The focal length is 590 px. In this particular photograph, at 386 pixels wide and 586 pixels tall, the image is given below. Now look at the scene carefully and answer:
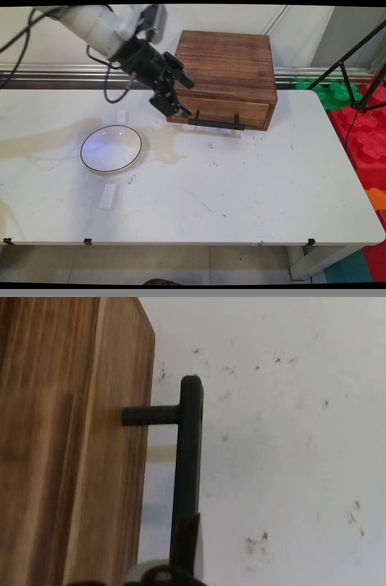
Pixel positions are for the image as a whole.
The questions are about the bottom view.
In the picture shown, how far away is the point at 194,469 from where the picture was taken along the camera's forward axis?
0.386m

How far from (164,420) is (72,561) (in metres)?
0.125

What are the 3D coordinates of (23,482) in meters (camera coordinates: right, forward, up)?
(-0.092, 0.331, -0.022)

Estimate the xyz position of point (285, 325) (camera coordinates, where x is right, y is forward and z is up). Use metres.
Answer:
(0.078, 0.499, 0.099)

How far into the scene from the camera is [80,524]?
339 mm

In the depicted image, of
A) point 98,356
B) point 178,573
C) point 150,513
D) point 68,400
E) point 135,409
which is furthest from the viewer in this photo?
point 150,513

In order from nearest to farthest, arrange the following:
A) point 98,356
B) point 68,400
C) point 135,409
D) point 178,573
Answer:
point 178,573 → point 68,400 → point 98,356 → point 135,409

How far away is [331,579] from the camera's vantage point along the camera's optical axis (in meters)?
0.408

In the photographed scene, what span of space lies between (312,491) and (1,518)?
220 mm

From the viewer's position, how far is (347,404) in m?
0.457

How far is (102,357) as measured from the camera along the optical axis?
387mm

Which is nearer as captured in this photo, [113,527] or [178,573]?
[178,573]

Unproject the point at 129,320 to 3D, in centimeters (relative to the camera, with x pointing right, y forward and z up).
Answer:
(-4.8, 44.7, 9.1)

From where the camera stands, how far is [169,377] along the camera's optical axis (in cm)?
50.4

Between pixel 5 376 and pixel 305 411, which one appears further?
pixel 305 411

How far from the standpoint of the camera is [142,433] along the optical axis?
18.48 inches

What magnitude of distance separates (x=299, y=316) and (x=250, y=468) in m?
0.143

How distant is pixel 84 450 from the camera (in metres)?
0.350

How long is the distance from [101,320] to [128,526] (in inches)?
5.66

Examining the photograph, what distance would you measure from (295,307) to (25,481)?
0.283 m

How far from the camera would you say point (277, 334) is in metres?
0.496

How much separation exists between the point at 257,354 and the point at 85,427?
0.192 m
